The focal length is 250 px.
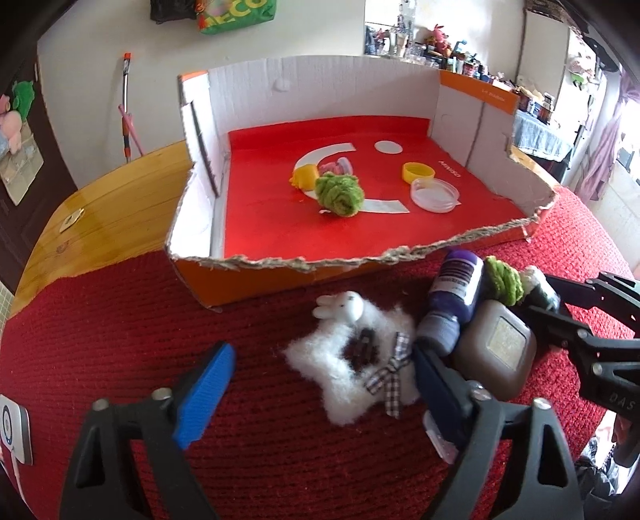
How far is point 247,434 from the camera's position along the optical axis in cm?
9.2

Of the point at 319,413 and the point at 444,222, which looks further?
the point at 444,222

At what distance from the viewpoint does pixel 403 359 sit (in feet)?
0.327

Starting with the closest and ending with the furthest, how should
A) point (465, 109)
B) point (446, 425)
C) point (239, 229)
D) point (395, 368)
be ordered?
1. point (446, 425)
2. point (395, 368)
3. point (239, 229)
4. point (465, 109)

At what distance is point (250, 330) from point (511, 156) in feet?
0.889

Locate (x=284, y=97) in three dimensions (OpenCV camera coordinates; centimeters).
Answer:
(-4.0, -19.3, 21.2)

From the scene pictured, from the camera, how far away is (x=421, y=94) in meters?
0.227

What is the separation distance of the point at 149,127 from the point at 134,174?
1.036m

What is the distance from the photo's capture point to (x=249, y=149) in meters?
0.243

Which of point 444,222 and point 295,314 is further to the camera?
point 444,222

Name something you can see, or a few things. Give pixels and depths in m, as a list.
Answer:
- white fluffy bunny toy (360, 356): 0.104 m

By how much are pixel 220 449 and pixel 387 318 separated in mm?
102

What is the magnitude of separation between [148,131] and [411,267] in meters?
1.394

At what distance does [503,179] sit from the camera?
18.3cm

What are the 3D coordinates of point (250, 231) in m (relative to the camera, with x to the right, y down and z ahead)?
(-0.048, -0.031, 0.160)

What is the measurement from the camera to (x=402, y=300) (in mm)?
132

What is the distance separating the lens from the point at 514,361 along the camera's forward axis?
0.090 meters

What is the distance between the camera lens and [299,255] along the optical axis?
14.4 centimetres
